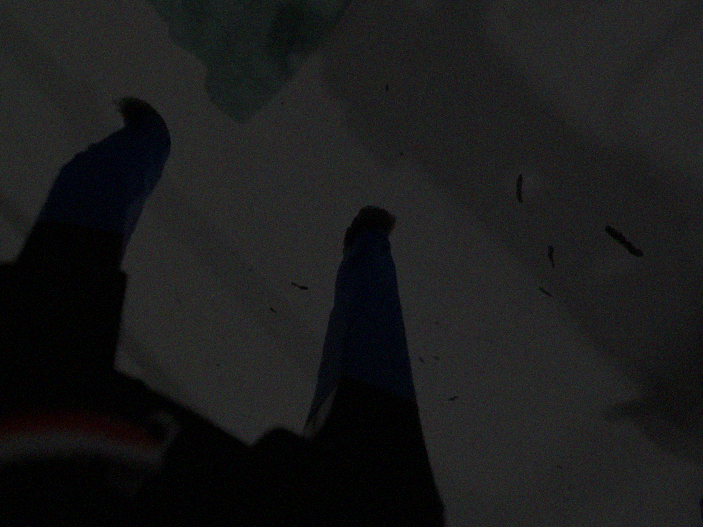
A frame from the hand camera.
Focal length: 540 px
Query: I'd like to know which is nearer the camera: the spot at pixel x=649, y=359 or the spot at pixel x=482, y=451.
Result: The spot at pixel x=649, y=359 is nearer the lens.
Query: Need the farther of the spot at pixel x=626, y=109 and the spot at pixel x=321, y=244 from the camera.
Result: The spot at pixel x=321, y=244, by depth.
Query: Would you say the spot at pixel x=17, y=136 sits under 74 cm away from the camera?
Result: yes
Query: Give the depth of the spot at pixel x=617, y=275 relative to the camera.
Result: I'd estimate 19.9 cm.
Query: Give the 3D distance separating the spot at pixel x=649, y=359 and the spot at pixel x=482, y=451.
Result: Around 10.2 cm.
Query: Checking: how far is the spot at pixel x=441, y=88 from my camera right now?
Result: The camera is 19.5 cm from the spot at pixel x=441, y=88.
